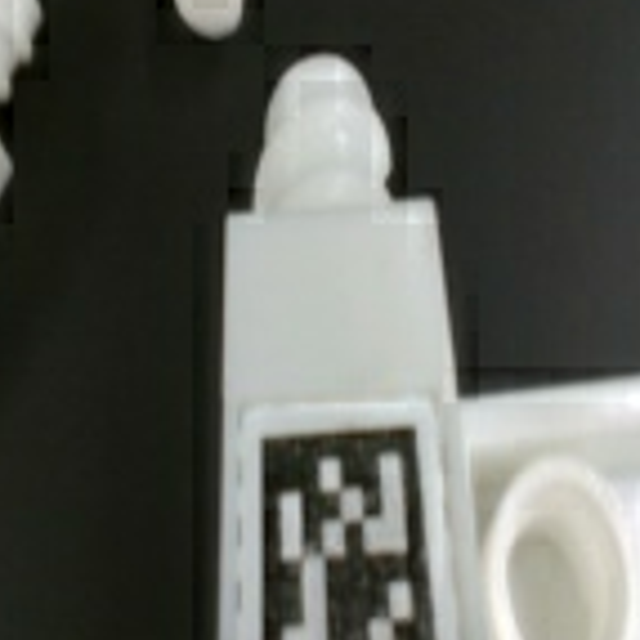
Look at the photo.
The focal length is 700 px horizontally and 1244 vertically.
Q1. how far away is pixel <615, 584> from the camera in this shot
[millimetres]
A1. Depth: 159 millimetres.

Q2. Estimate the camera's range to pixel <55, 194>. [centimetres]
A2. Around 21.3 centimetres.

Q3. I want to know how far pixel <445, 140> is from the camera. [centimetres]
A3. Maybe 21.1 centimetres.

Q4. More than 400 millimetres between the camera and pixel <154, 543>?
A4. no

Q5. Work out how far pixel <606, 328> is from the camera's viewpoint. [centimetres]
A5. 19.7 centimetres.

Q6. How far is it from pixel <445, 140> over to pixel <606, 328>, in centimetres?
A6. Best guess: 5.4 centimetres.

